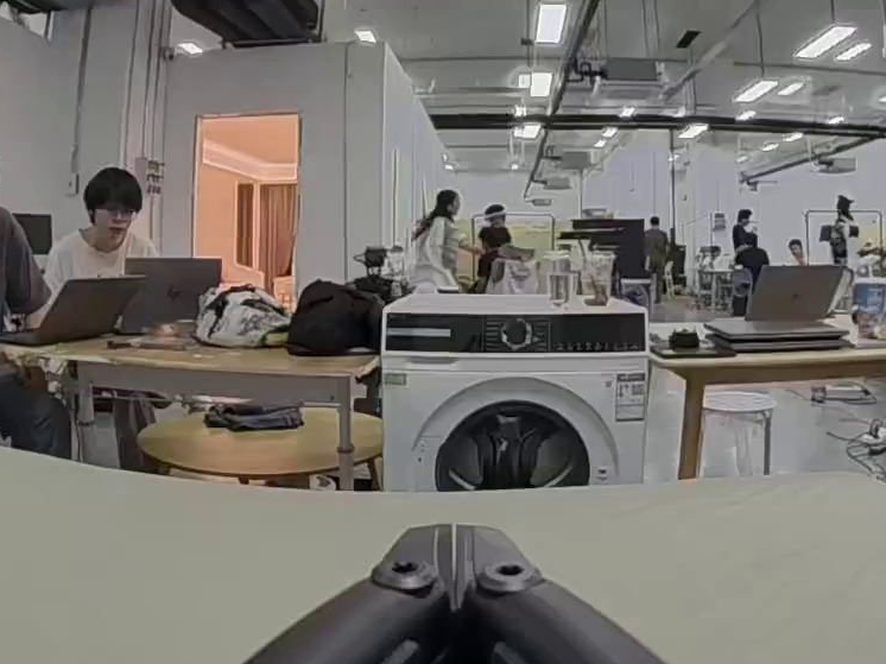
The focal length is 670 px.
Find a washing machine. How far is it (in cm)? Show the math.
Pixel: (507, 392)
Endpoints: (381, 391), (646, 391)
Span in pixels = 646 - 381 = 265 px
Physical span ≈ 57.9 cm
Distance from the camera = focal length * physical span / span in pixels = 670 * 57.9 / 265 = 146.4 cm
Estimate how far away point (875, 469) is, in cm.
254.4
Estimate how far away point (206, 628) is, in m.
0.593
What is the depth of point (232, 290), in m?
1.646
